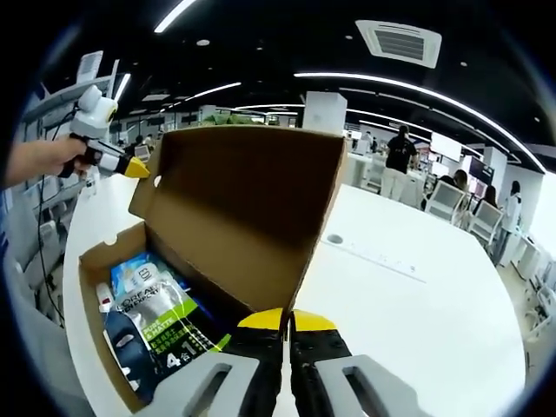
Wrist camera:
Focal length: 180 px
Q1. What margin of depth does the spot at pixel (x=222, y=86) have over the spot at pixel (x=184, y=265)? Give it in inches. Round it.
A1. 157 inches.

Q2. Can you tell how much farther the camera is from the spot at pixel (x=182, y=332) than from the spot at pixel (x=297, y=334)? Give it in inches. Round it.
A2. 2 inches.

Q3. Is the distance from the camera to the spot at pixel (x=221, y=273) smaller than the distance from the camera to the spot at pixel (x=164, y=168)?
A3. Yes.

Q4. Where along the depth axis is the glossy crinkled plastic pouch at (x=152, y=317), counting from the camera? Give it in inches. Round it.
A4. 5 inches.

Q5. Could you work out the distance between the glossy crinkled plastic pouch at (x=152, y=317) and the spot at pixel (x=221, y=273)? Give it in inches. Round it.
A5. 4 inches.

